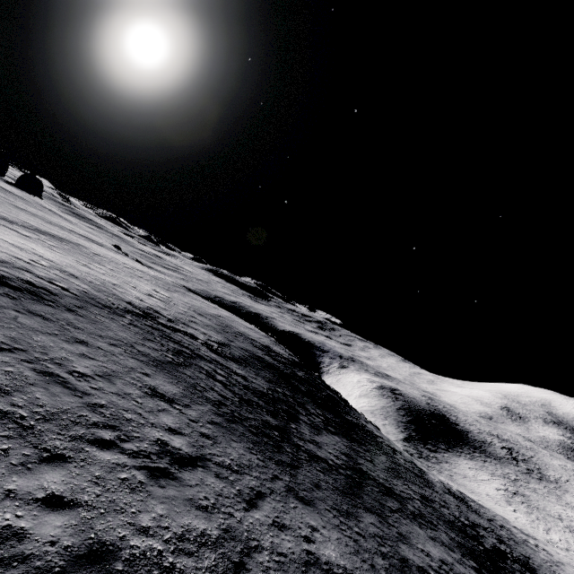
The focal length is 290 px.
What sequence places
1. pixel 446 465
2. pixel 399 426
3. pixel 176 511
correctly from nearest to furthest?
1. pixel 176 511
2. pixel 446 465
3. pixel 399 426

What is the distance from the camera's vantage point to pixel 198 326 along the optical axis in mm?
22844

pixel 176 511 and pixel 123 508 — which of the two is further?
pixel 176 511

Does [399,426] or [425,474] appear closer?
[425,474]

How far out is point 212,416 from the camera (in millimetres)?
11609

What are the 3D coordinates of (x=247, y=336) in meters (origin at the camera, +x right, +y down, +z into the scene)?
(-4.11, 5.12, 29.53)

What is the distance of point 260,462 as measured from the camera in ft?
35.6

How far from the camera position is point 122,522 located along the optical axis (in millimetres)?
5559

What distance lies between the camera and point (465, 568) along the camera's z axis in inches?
571

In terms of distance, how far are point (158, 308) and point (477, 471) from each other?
78492 mm

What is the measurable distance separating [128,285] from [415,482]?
89.2ft

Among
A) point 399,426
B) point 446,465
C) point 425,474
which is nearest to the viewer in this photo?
point 425,474

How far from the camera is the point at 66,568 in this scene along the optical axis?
14.4 feet

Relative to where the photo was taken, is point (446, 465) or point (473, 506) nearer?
point (473, 506)

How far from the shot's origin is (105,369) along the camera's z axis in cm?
999

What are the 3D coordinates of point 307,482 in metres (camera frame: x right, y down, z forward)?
(0.83, 8.00, 11.77)

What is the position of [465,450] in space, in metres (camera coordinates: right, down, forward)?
(45.74, 41.85, 73.38)

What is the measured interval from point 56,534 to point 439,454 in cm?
8059

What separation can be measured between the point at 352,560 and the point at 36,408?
10129 mm

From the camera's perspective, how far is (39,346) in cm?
903

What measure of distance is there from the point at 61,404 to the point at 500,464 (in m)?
98.4

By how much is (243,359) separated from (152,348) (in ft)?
29.0

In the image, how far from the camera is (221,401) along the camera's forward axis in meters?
13.4
